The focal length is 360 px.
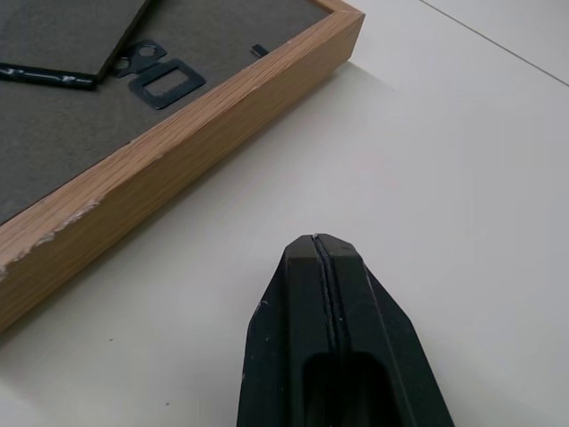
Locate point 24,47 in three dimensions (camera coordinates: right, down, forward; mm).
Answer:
(-83, -53, 111)

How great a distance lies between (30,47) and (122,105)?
0.125 feet

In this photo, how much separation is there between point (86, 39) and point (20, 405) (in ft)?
0.361

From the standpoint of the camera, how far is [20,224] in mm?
82

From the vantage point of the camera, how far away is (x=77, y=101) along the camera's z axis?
10.6cm

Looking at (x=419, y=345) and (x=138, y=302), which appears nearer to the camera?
(x=419, y=345)

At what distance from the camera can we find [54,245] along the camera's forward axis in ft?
0.279

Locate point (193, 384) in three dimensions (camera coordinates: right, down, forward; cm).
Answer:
(-2.4, 4.5, 9.2)

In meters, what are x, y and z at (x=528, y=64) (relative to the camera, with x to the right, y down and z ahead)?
(0.137, -0.084, 0.197)

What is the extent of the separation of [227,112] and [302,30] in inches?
2.07

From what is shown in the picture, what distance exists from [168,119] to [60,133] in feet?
0.099

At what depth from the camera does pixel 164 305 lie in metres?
0.102

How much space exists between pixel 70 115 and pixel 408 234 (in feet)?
0.380

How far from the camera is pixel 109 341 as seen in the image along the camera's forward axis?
95mm

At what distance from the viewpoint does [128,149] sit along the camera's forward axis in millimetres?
98

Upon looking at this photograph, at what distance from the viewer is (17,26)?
0.116m

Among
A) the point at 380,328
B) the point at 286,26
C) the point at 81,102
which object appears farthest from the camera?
the point at 286,26

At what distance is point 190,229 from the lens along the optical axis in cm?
11.6

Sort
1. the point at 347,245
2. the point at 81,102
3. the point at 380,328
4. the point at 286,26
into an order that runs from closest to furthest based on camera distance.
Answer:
the point at 380,328 < the point at 347,245 < the point at 81,102 < the point at 286,26

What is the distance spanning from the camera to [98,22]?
4.74 inches

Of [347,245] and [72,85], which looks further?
[72,85]

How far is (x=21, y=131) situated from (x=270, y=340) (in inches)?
3.62
